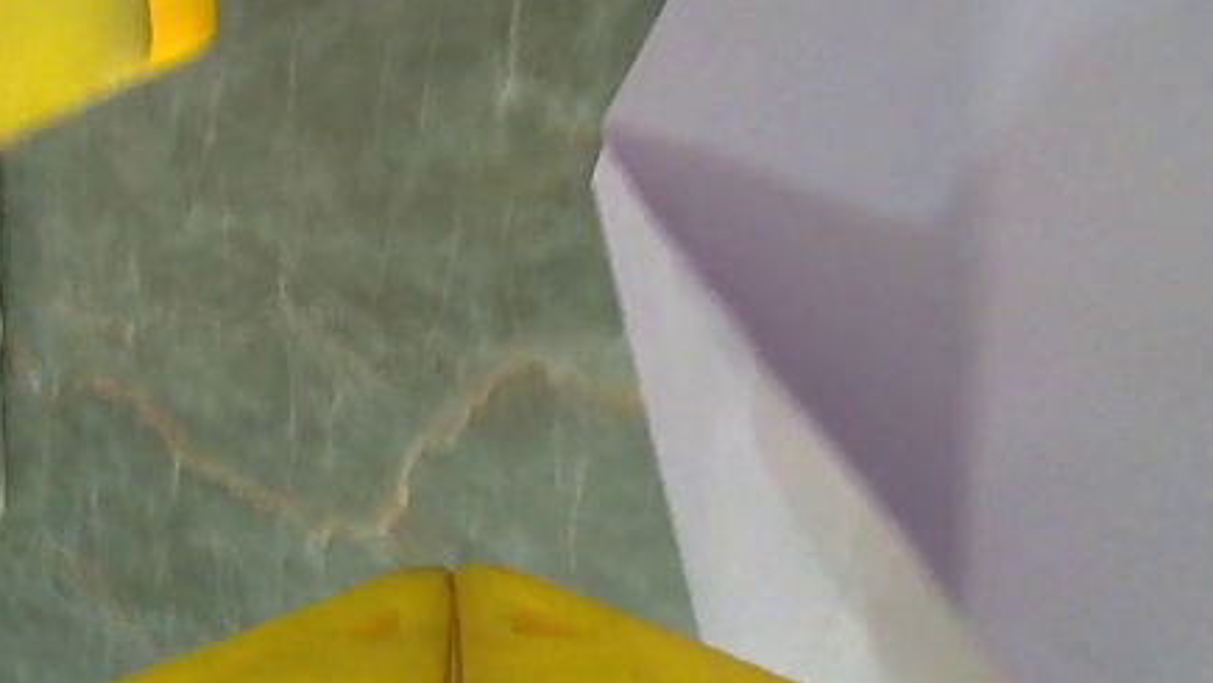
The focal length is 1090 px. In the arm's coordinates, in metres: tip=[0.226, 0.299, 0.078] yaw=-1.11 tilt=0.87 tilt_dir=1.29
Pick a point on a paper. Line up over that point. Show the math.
Paper: pixel (966, 174)
Spot straight below the gripper: (777, 513)
Offset right in the picture ~ 0.025 m
Offset up in the picture ~ 0.042 m
Picture right, in the arm's axes = (cos(yaw), sin(yaw)) = (cos(-1.11), sin(-1.11)) = (0.445, -0.896)
Picture up, in the arm's axes = (-sin(yaw), cos(yaw)) = (0.896, 0.445)
Move = offset right * picture right + offset up * picture up = 0.025 * (0.445, -0.896) + 0.042 * (0.896, 0.445) = (0.049, -0.004) m
Target = tip + move = (0.226, 0.299) + (0.049, -0.004) = (0.275, 0.295) m
Distance to move = sqrt(0.049**2 + (-0.004)**2) = 0.049 m
Lined up before moving (within 0.02 m)? 0.049 >= 0.02, so no
